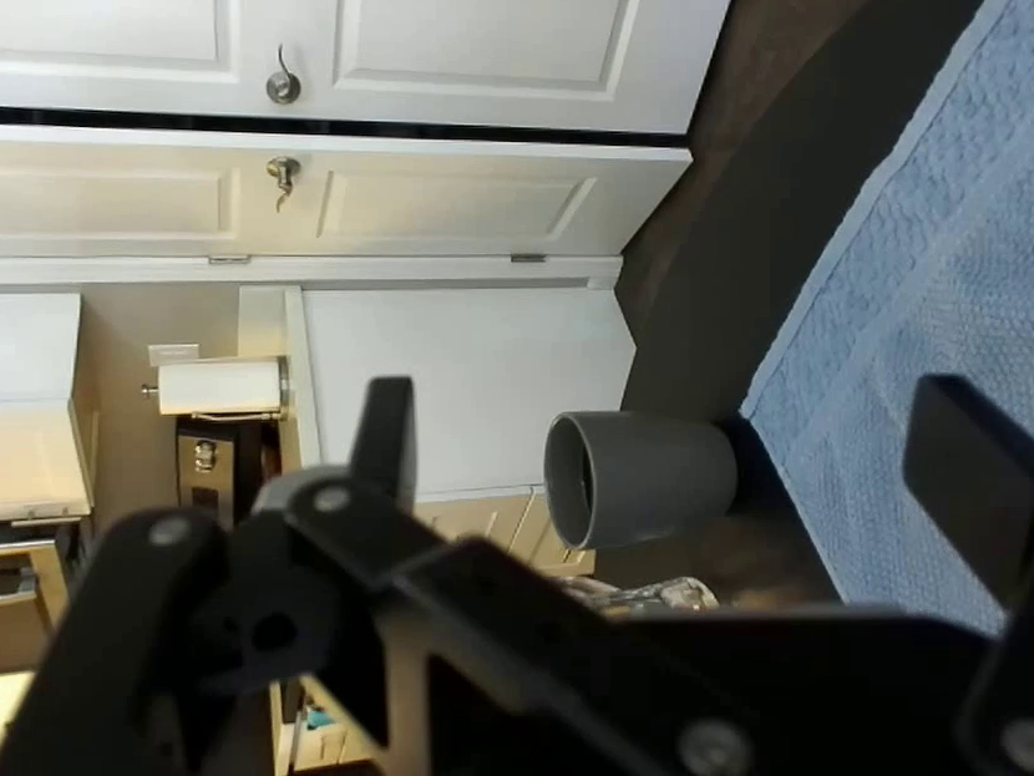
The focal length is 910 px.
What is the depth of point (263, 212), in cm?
206.0
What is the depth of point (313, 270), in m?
2.30
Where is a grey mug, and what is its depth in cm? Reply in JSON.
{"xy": [660, 477], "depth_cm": 57.7}
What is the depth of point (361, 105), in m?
1.90
